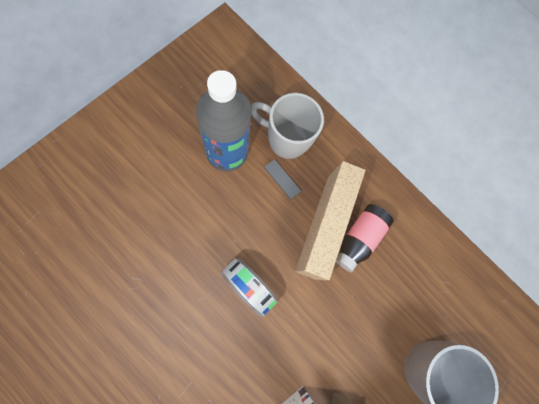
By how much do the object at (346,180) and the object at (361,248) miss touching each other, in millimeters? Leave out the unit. 13
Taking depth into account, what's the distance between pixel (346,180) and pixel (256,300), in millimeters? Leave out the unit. 204
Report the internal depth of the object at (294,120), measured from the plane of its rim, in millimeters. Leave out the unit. 81
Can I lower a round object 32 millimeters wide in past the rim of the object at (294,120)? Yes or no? Yes.
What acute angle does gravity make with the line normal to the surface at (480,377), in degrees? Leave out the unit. 87
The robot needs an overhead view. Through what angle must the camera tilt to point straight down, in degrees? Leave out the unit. 13
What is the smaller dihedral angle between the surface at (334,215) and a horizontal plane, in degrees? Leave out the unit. 0
